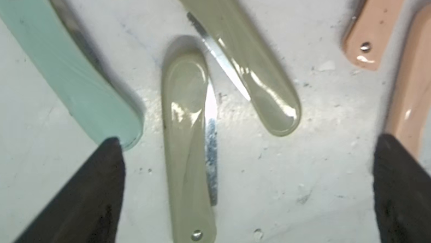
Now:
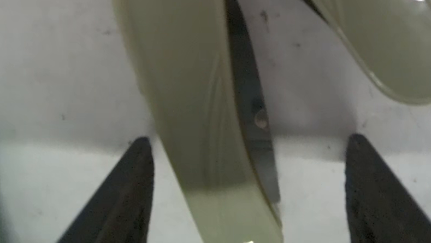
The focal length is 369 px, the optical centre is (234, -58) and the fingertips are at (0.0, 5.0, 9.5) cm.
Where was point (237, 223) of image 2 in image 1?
[194, 217]
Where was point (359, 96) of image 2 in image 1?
[258, 139]
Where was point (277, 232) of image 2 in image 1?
[213, 227]
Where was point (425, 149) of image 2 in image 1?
[288, 172]
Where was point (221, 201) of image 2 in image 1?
[187, 200]
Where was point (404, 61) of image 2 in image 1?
[276, 116]
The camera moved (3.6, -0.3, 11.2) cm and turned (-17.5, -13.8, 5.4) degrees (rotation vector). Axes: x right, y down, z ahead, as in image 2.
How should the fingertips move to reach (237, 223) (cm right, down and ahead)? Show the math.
Same point in image 1: (194, 217)
Lens distortion: small
Corrected for the turn = (194, 217) rotated by (17.5, 13.8, -5.4) degrees = (301, 70)
Shift in y = 70 - 223 = -153 px
Pixels from centre = 70 - (-58) = 128 px
Depth = (focal length * move down - pixels from centre * move ahead) / shift = (369 * (-0.3) - 128 * 11.2) / (-153) = (-110.7 - 1433.6) / (-153) = -1544.3 / (-153) = 10.1 cm
Right of the camera ~ 0.1 cm
Down from the camera ~ 7.2 cm
From the fingertips = (right, down, depth) - fingertips = (0.1, 7.2, 10.1) - (0.0, 5.0, 9.5) = (0.1, 2.2, 0.6) cm
Is that point where the fingertips would close? no
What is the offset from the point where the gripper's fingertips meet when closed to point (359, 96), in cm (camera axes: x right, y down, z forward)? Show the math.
Same point in image 1: (258, 139)
Lens distortion: small, but non-square pixels can throw off triangulation
Estimated depth ~ 8.8 cm
Right of the camera ~ 3.0 cm
Down from the camera ~ 3.4 cm
From the fingertips = (right, down, depth) - fingertips = (3.0, 3.4, 8.8) - (0.0, 5.0, 9.5) = (3.0, -1.6, -0.7) cm
Is that point where the fingertips would close? maybe
